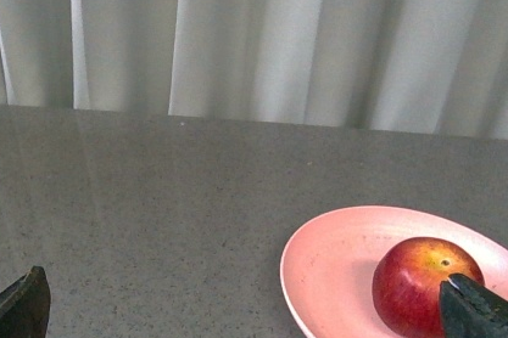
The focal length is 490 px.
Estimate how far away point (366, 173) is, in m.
0.61
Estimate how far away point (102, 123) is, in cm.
73.9
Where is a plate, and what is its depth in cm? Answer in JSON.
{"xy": [330, 289], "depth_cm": 42.8}
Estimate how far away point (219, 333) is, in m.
0.39
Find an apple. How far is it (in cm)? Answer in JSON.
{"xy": [416, 281], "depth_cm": 35.6}
